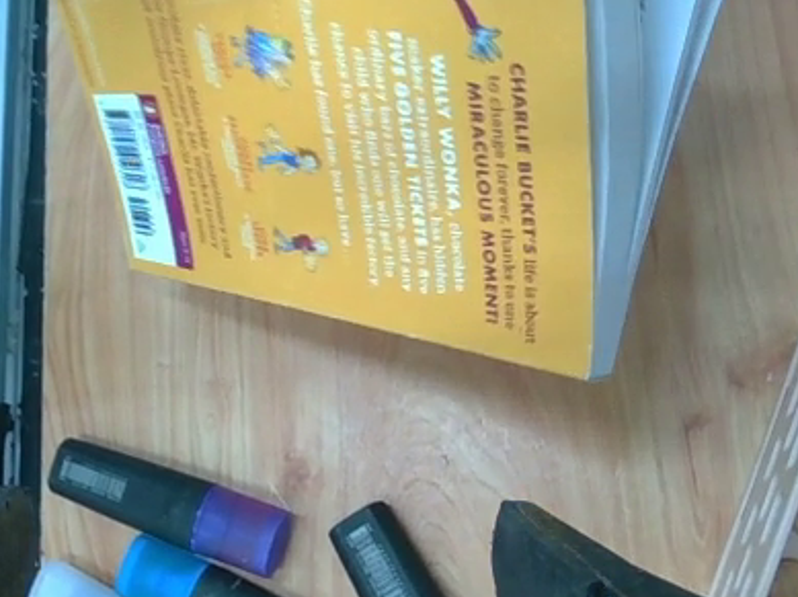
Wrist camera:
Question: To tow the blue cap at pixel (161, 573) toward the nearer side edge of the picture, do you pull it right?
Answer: No.

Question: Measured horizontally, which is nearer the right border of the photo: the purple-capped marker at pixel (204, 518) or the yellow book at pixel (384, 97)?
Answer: The yellow book.

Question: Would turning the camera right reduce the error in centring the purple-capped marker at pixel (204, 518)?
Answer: No.

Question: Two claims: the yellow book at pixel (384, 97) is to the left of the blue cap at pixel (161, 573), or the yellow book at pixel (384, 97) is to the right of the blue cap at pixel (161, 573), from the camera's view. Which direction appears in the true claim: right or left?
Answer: Right.

